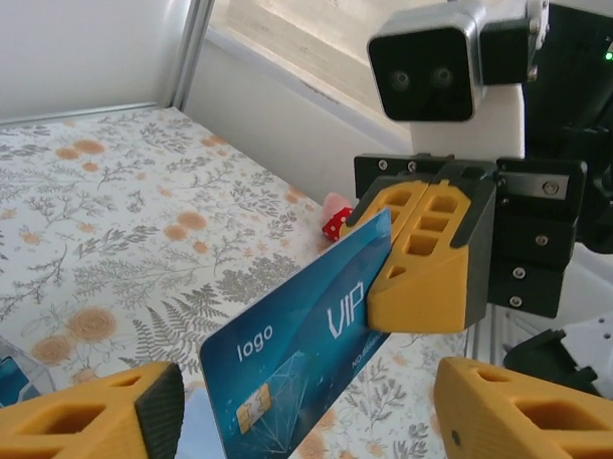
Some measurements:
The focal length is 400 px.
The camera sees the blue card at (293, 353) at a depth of 4.2 inches.
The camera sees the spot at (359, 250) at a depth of 5.0 inches.
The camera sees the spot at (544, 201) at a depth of 6.8 inches.
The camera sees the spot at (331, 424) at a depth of 15.7 inches.
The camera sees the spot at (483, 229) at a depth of 5.8 inches.
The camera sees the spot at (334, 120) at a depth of 31.2 inches.
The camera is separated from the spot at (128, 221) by 19.7 inches.
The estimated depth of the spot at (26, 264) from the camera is 15.3 inches.
